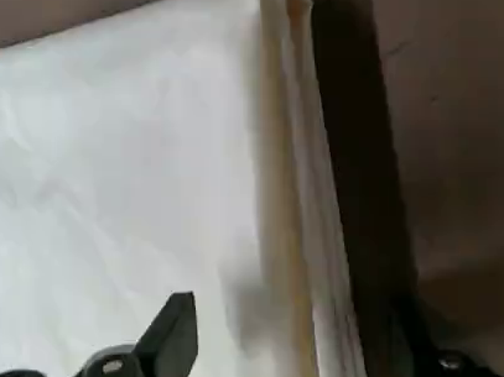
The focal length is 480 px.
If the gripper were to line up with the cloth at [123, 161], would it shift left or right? Left
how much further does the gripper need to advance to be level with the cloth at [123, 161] 1.5 cm
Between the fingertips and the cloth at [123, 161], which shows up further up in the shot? The cloth at [123, 161]
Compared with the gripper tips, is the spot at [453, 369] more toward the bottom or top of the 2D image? Bottom
